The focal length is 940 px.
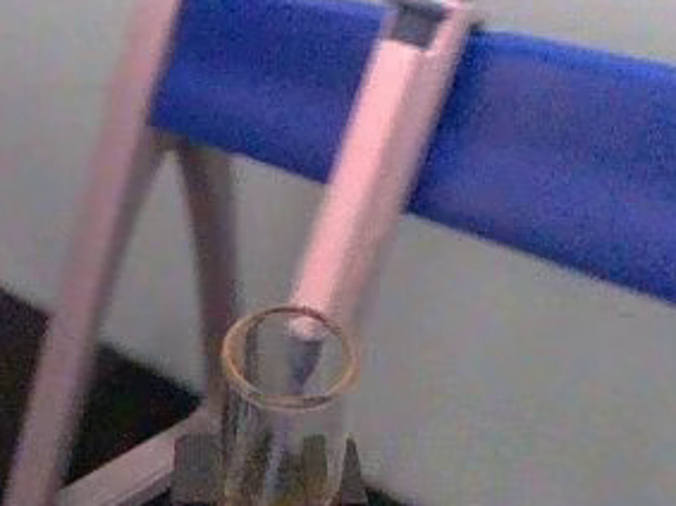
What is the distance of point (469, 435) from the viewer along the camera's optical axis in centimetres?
48.7

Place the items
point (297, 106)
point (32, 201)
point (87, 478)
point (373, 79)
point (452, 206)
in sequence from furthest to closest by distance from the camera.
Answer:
point (32, 201), point (87, 478), point (297, 106), point (452, 206), point (373, 79)

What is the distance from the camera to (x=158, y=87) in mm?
380

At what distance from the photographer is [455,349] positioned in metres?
0.479

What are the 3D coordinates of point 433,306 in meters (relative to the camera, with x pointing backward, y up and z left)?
(-0.479, -0.026, -0.046)

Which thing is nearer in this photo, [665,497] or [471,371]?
[665,497]

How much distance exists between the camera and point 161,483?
48.6 cm

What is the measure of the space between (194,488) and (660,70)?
0.208 metres

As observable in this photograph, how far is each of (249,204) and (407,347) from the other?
116 mm

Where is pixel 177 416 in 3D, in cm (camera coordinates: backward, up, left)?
(-55.8, -9.6, 9.5)

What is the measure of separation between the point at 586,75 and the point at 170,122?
16.6 centimetres

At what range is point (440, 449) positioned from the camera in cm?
49.9

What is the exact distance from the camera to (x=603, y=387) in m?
0.445

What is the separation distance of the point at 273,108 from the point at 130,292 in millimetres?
276

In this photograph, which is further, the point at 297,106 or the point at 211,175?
the point at 211,175

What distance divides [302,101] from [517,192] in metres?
0.088

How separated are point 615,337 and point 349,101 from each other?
0.579ft

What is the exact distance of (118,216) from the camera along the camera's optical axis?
38.8 centimetres

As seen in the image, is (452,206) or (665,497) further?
(665,497)

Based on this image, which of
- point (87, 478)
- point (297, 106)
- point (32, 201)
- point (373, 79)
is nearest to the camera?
point (373, 79)

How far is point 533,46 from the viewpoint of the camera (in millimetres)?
309

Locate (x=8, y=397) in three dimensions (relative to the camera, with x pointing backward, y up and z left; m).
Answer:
(-0.543, -0.085, 0.194)

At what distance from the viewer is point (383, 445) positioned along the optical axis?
1.693 feet
